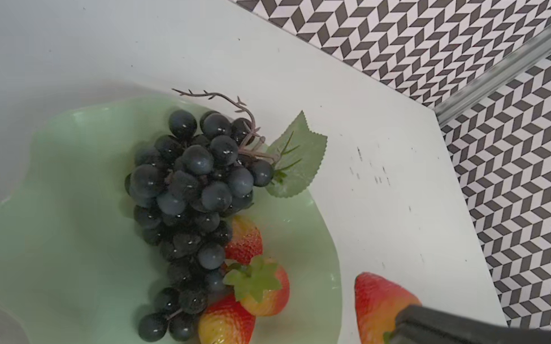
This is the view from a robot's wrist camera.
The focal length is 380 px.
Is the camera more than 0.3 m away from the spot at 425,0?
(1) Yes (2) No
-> (1) Yes
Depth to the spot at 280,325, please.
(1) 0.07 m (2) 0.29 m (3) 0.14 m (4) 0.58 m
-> (2) 0.29 m
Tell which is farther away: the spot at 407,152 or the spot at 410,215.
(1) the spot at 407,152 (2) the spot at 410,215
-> (1) the spot at 407,152
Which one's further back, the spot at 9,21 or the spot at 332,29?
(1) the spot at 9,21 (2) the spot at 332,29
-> (2) the spot at 332,29
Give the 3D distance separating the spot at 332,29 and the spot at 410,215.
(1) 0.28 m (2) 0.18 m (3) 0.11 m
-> (1) 0.28 m
